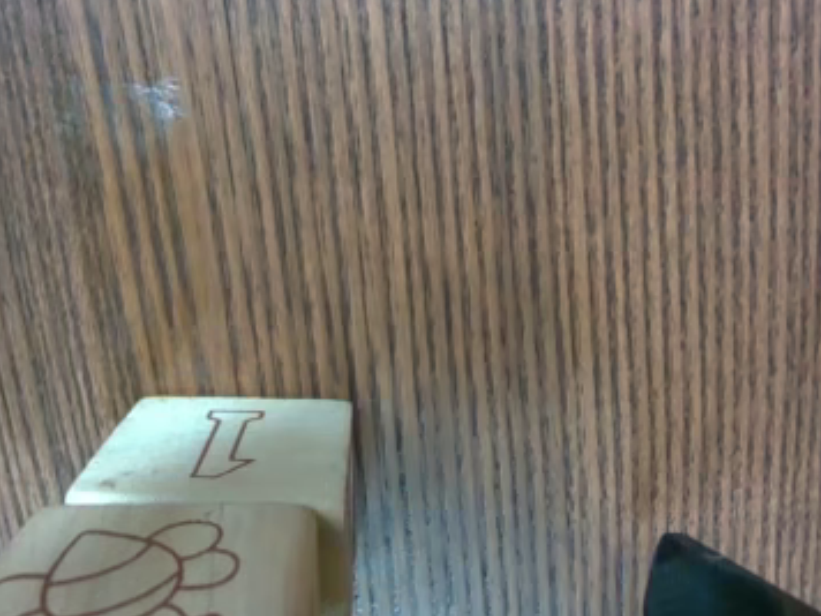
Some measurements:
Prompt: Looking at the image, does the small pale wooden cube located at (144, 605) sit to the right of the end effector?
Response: no

